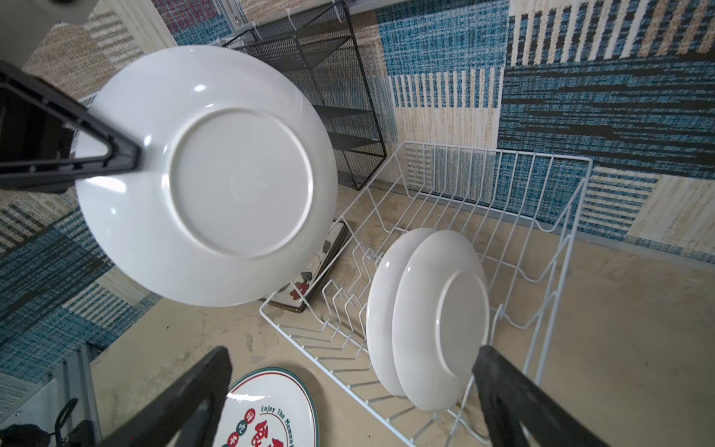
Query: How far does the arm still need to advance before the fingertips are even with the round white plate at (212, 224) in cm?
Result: Around 10.8 cm
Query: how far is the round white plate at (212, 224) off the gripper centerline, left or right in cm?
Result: 11.0 cm left
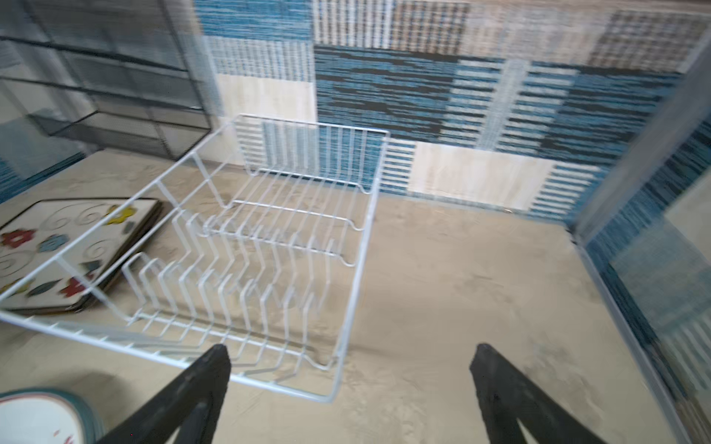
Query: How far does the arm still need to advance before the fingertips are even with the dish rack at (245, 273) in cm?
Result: Around 26.4 cm
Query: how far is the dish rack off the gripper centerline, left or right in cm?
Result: 17.5 cm left
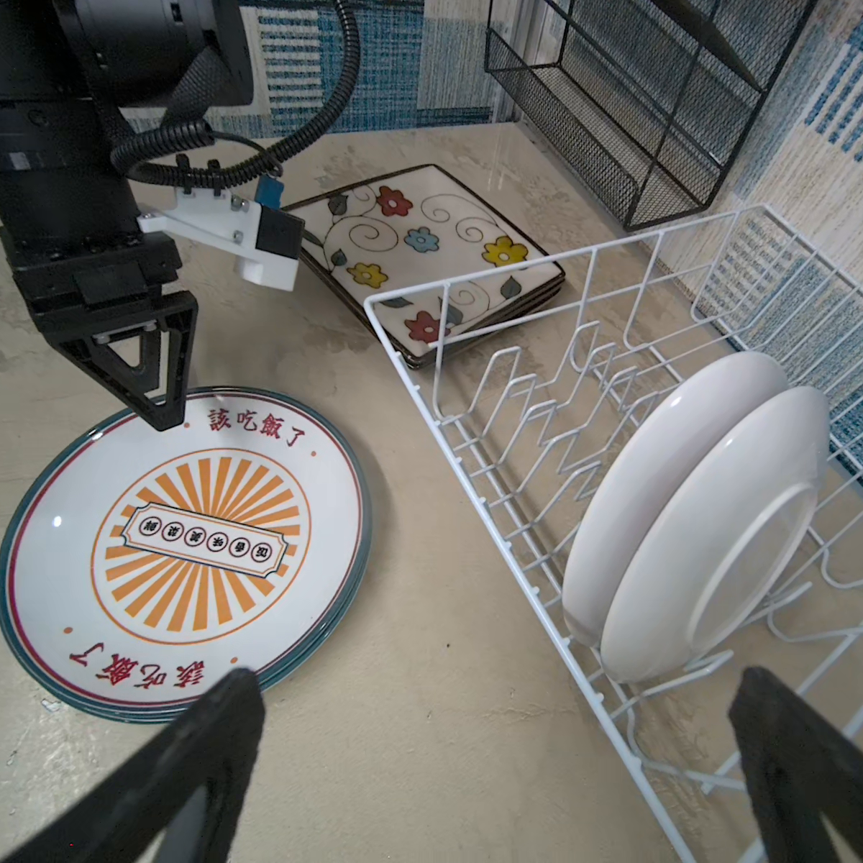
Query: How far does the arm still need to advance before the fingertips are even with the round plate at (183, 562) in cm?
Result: Around 18.0 cm
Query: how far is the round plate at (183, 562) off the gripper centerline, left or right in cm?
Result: 20.6 cm left
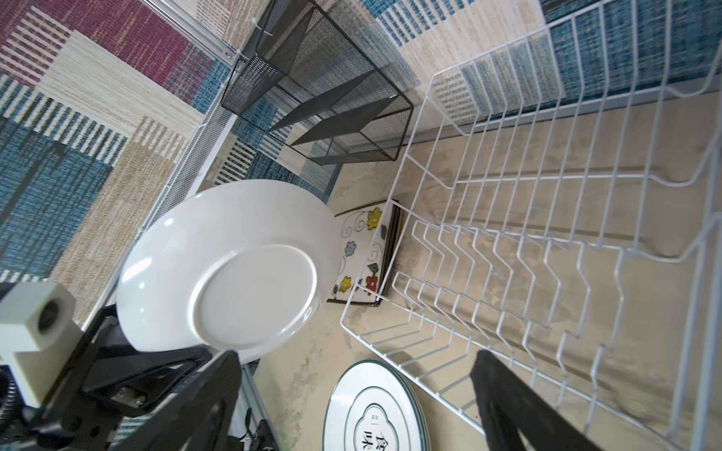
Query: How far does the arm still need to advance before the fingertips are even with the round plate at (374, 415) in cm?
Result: Around 17.7 cm
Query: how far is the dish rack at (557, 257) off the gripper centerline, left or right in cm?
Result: 25.5 cm right
